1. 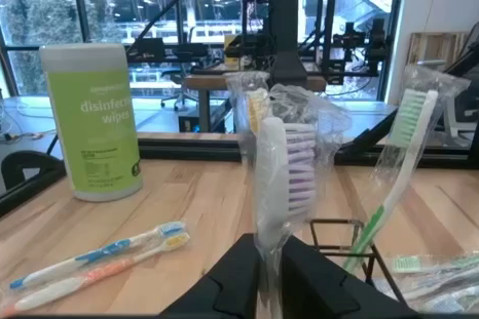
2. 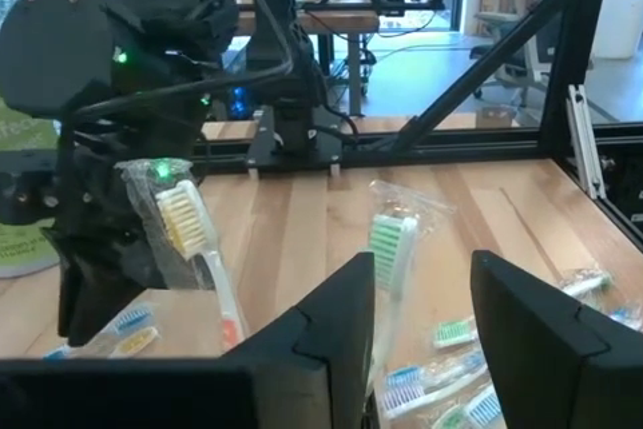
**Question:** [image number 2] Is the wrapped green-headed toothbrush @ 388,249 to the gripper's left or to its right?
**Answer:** Left.

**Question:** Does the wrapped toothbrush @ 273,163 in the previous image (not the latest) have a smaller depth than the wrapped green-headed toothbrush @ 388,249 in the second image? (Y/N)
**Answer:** Y.

